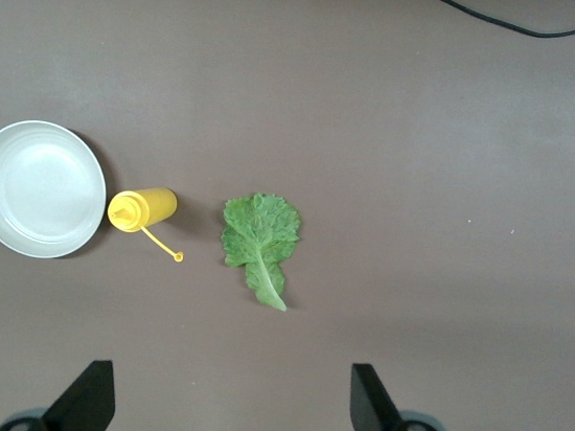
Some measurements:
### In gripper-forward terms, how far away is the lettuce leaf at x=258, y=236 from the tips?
42.5cm.

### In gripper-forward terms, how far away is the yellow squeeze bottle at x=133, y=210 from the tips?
30.7cm.

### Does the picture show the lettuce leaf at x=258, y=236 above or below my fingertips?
Above.

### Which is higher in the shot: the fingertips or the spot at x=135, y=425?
The fingertips.

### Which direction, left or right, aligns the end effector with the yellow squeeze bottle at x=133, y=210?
Left.

